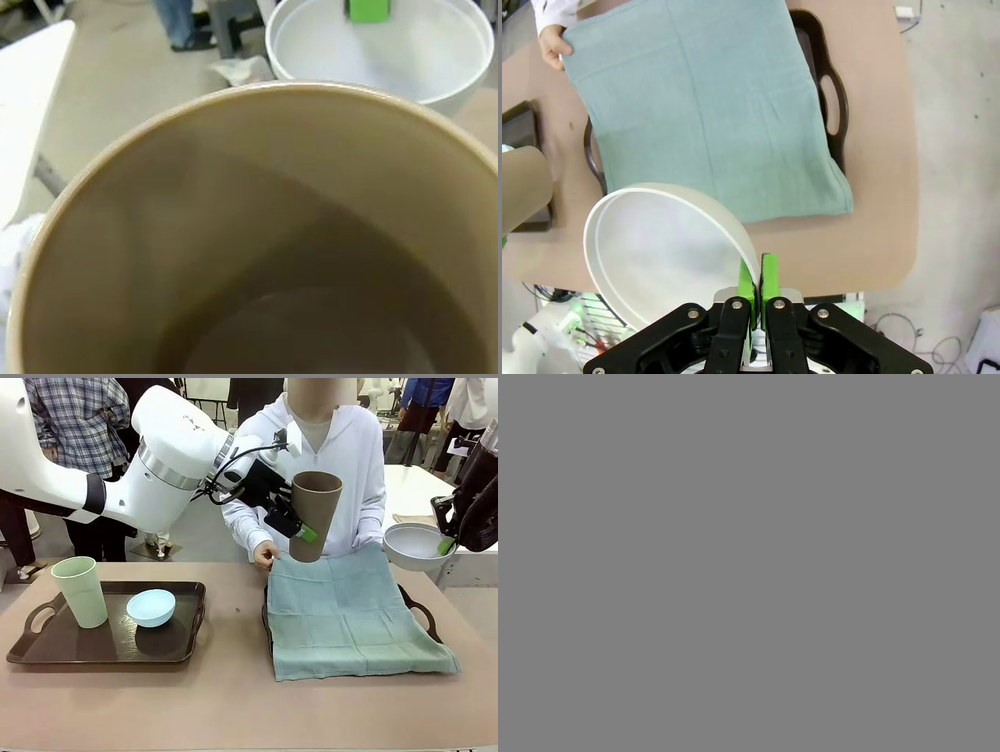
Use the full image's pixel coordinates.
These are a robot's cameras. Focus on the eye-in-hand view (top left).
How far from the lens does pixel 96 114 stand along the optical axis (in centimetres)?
225.0

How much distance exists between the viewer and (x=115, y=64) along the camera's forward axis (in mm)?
2474

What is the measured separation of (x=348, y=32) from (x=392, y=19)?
28 millimetres

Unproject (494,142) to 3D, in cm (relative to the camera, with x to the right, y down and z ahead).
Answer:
(27.5, -5.4, 54.3)

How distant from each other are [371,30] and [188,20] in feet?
6.979

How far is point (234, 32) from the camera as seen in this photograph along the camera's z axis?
6.944 ft

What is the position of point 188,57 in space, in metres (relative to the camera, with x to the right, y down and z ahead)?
(-0.276, -0.590, 2.324)

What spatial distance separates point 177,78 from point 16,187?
1.571 m

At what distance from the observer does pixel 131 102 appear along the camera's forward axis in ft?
7.306

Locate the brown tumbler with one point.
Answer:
(283, 336)

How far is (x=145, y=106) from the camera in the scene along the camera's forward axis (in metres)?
2.178

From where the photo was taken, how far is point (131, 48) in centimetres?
254.1

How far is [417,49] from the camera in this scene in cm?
27.6

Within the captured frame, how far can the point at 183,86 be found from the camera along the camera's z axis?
2191 mm
